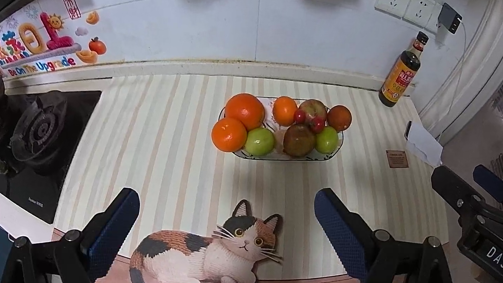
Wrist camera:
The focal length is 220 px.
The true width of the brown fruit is 6.2 cm.
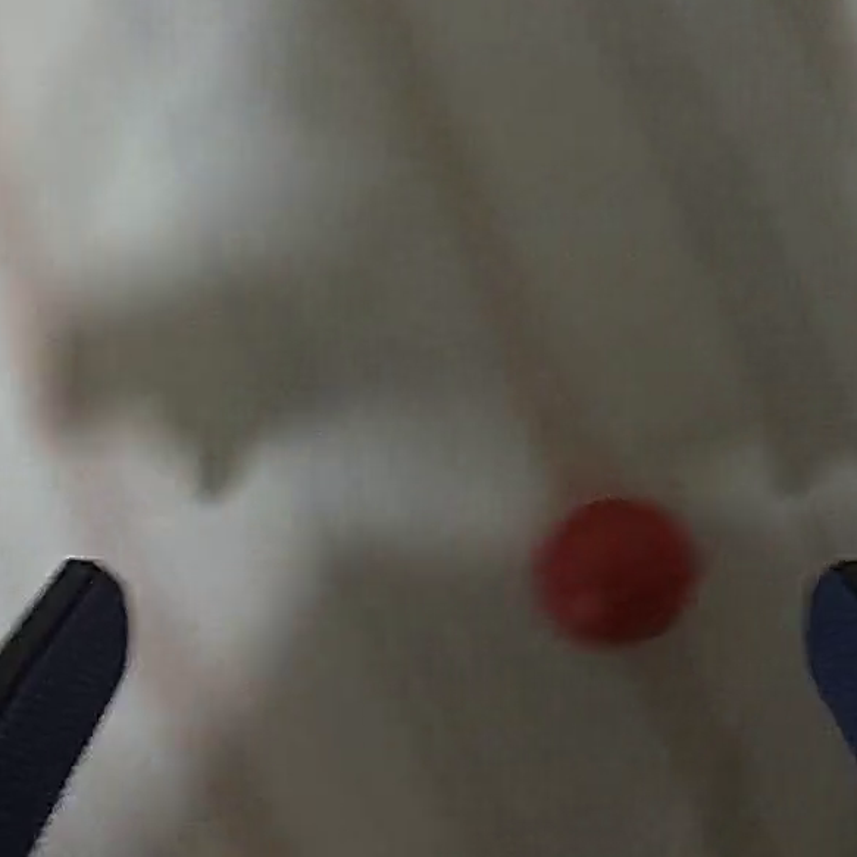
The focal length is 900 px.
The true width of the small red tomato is 2.6 cm.
